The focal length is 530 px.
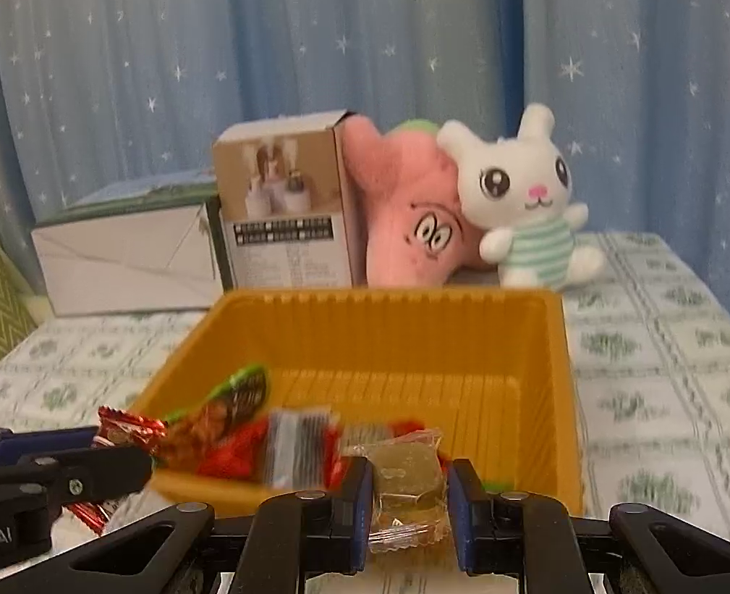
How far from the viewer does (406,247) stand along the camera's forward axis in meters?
0.519

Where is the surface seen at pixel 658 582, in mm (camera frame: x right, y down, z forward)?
(39, 38, 57)

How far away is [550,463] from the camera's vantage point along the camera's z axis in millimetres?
251

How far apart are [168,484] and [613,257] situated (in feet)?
1.758

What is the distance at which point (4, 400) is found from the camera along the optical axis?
0.464 metres

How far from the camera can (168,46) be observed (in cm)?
84.0

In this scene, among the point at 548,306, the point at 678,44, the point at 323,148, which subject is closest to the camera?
the point at 548,306

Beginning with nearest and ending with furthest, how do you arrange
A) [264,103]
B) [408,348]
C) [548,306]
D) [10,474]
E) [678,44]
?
1. [10,474]
2. [548,306]
3. [408,348]
4. [678,44]
5. [264,103]

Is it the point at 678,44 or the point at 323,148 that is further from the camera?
the point at 678,44

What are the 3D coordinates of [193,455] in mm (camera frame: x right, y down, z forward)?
(-109, 97, 317)

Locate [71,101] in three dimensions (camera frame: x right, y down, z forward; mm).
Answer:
(-657, -443, 1026)

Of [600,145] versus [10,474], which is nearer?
[10,474]

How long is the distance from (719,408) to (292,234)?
1.407ft

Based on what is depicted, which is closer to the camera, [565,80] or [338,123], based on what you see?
[338,123]

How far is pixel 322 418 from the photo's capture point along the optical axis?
0.360m

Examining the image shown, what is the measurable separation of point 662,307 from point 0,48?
1.468 meters

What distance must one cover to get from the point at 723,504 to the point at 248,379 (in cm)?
32.7

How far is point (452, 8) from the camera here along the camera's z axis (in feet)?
1.970

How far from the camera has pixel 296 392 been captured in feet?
1.383

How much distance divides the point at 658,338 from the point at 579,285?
123mm

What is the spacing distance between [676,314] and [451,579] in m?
0.347

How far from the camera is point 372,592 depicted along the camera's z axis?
256mm

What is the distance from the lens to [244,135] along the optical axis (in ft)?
1.762
